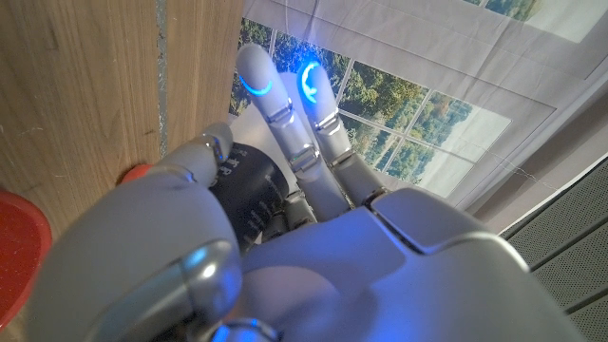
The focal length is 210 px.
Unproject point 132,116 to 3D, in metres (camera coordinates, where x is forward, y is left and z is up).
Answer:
(0.305, 0.239, 0.079)

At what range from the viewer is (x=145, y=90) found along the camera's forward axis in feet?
1.014

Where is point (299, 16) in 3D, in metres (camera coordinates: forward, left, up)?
(0.445, -0.001, 0.306)

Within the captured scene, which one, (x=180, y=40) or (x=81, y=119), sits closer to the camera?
(x=81, y=119)

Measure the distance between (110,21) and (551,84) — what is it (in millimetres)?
718

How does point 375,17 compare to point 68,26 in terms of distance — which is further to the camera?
point 375,17

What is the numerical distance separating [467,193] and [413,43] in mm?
389

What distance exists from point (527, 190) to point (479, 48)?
0.346 m

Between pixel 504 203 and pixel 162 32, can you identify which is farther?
pixel 504 203

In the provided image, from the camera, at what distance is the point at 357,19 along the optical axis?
1.397 ft

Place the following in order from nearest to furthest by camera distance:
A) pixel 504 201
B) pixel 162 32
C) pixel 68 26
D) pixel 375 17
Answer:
pixel 68 26 → pixel 162 32 → pixel 375 17 → pixel 504 201

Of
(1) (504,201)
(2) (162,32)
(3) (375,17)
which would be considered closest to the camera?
(2) (162,32)

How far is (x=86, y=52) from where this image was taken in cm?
21.9

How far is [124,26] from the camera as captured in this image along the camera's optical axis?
0.245 metres

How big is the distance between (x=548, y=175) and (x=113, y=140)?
853mm

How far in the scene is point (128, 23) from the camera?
0.248 m

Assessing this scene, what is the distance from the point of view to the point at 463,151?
517 millimetres

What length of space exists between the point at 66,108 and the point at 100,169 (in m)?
0.096

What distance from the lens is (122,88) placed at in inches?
10.74

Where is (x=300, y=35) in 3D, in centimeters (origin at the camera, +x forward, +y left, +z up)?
(46.2, -0.3, 28.0)

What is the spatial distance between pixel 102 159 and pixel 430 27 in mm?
584

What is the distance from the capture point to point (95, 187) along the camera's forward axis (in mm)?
298

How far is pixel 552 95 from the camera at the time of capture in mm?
423
